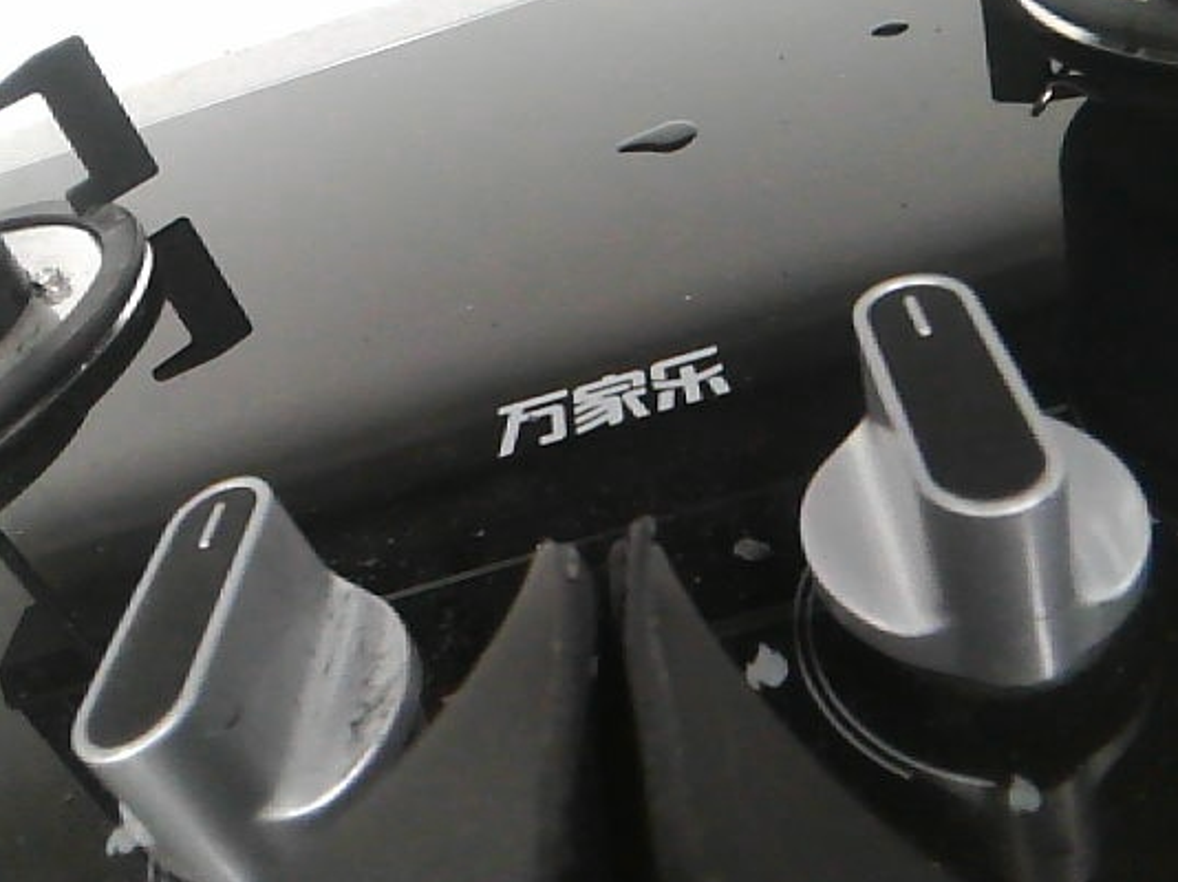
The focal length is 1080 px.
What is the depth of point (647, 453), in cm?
18.9
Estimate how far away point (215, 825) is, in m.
0.121
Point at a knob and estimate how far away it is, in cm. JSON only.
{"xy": [978, 536], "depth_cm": 10.8}
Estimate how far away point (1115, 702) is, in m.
0.130
